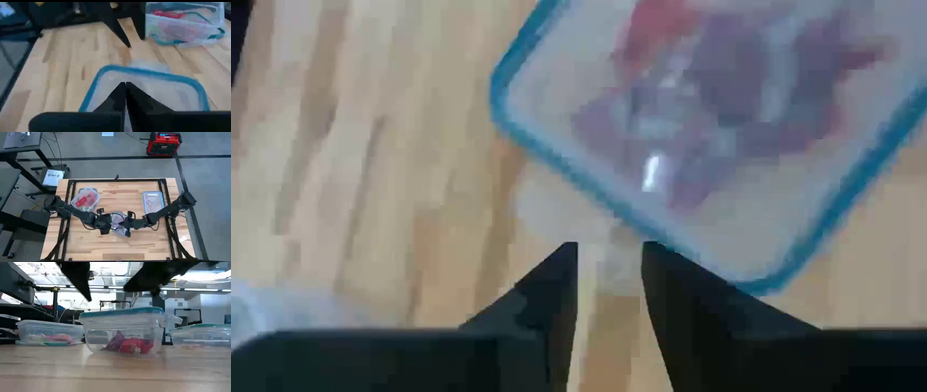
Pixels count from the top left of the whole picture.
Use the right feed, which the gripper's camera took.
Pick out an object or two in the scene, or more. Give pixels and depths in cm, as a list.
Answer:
- teal-rimmed lid (556, 152): 25.5 cm

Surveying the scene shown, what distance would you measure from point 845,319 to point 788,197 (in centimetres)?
7.2

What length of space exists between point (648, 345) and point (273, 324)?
316 mm

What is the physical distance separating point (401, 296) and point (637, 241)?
18.5cm

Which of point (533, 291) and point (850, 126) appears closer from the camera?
point (533, 291)

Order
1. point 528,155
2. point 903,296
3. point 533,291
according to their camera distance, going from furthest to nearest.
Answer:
1. point 528,155
2. point 903,296
3. point 533,291

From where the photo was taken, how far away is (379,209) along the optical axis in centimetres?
28.9

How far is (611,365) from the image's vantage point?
219 mm

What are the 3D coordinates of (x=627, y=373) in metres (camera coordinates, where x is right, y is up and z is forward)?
(0.028, -0.107, 0.216)

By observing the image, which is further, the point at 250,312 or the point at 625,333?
the point at 250,312

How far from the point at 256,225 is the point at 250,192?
0.115ft

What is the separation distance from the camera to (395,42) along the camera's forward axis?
12.51 inches

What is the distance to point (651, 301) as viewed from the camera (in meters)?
0.097

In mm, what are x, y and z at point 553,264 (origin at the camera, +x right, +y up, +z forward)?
(-7, -16, 88)

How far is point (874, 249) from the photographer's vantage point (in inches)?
7.62

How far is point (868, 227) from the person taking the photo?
196 millimetres

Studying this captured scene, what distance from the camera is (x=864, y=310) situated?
7.47 inches

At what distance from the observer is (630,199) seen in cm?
23.5
